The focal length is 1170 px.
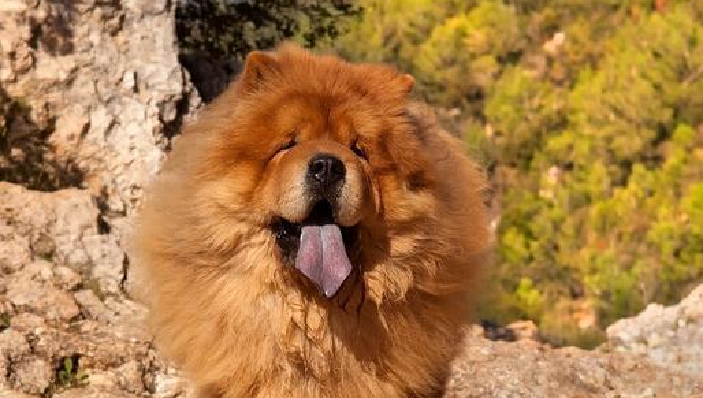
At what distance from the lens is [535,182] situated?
81.8 ft

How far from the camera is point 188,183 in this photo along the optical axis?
3.97 meters

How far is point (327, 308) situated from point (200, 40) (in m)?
6.63

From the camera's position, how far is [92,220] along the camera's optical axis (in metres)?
7.19

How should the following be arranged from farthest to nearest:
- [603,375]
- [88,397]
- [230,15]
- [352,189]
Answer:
[230,15] > [603,375] > [88,397] > [352,189]

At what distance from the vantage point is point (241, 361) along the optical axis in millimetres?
3907

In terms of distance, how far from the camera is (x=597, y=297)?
19178 millimetres

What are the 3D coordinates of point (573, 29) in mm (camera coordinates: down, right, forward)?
(-4004, 5247, 27887)

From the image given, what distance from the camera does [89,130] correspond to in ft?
26.2

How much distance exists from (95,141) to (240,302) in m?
4.40

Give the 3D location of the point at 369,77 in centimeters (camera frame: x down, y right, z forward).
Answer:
(-42, 6, 406)

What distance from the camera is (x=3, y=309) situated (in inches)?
241

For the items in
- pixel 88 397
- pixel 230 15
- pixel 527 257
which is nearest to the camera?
pixel 88 397

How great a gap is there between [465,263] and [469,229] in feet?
0.46

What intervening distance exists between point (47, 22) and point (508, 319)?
330 inches

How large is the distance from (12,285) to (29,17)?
2.33 metres

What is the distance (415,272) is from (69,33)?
4.94 metres

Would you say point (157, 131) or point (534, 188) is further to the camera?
point (534, 188)

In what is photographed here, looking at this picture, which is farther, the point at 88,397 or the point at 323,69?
the point at 88,397

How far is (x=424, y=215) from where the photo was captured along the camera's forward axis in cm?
387

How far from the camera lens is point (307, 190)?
11.8 ft

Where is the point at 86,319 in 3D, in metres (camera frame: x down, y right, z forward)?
(0.67, -1.48, 6.52)

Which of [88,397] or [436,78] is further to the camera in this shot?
[436,78]
